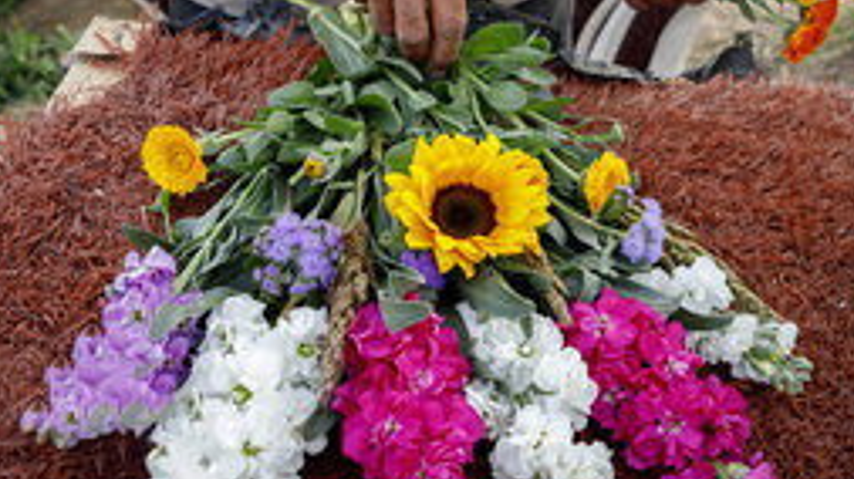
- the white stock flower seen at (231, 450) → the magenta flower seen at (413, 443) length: 11.0 cm
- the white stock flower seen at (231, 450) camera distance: 95.8 cm
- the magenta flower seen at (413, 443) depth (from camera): 97.7 cm
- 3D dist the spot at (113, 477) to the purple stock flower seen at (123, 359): 7.7 cm
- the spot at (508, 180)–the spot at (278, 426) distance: 21.4 cm
